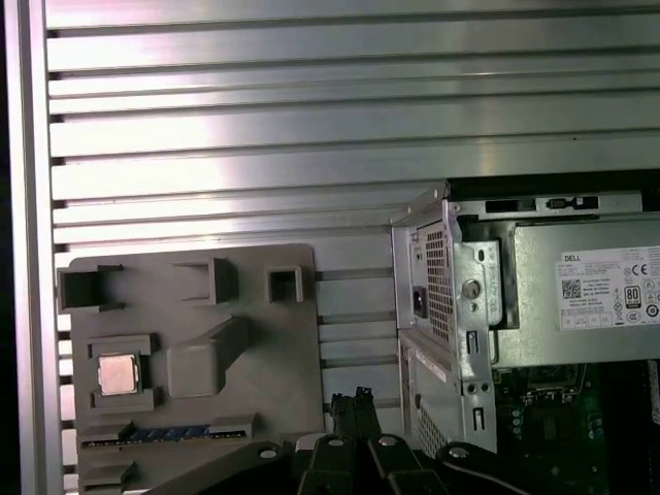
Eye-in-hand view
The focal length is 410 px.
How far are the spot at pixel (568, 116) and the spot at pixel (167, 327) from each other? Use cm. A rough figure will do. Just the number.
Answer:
42
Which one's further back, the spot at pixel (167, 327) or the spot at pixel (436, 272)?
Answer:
spot at pixel (167, 327)
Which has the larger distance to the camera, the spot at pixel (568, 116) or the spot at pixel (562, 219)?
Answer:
spot at pixel (568, 116)
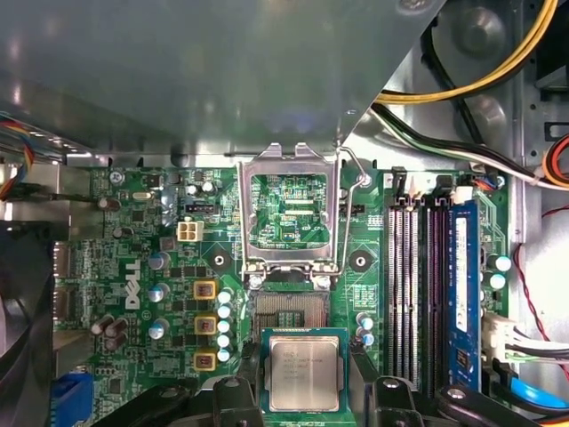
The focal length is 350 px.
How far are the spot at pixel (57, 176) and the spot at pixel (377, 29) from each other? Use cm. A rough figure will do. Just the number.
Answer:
16
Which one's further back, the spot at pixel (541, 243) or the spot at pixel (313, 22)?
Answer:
spot at pixel (541, 243)
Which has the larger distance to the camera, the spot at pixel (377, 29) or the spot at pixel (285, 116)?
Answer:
spot at pixel (285, 116)
